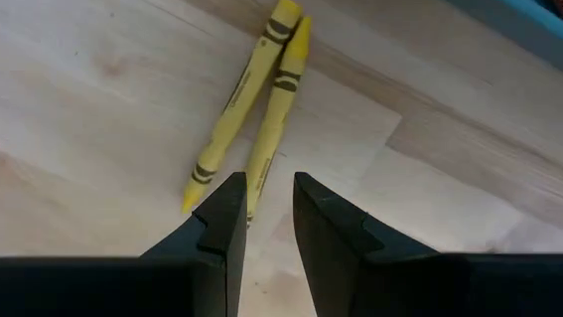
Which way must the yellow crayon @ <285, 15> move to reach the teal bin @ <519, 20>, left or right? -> Right.
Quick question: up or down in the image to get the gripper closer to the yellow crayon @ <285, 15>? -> Up.
